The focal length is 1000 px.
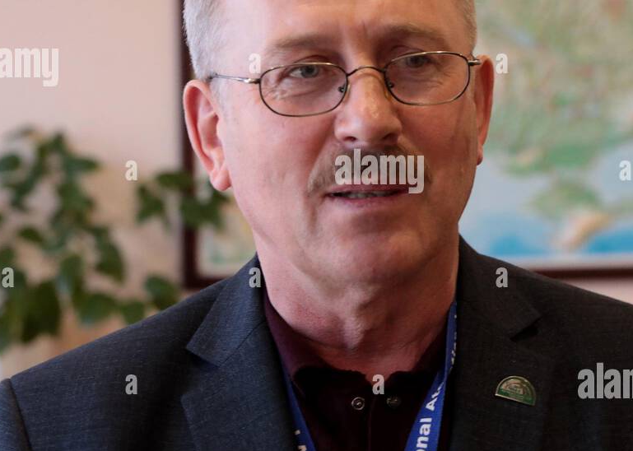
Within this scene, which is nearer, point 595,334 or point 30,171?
point 595,334

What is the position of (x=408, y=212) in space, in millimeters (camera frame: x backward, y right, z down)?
(-1065, 99, -14)

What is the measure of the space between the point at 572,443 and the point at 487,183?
160cm

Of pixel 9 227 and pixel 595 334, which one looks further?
pixel 9 227

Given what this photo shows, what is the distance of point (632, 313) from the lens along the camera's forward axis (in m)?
1.20

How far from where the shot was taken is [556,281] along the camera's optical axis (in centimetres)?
125

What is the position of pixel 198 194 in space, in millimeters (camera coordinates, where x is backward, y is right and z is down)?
(-2621, -305, -80)

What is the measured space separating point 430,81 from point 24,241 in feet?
5.87

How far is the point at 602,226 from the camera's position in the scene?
2627 mm

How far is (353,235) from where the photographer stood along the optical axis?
107 cm

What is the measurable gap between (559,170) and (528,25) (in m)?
0.40

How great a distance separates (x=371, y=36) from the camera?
105 cm

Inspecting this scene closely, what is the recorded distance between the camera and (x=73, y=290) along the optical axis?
2.48 m

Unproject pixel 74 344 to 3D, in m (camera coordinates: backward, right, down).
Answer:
(-2.66, -0.63, 0.31)

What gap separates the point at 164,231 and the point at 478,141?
1619 millimetres

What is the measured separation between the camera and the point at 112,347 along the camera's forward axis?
1.17 metres

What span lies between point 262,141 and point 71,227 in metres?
1.55

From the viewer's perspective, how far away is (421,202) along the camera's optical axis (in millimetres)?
1067

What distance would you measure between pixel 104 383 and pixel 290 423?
0.71ft

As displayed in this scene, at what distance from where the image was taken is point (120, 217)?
2702 mm

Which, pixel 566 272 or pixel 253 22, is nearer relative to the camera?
pixel 253 22
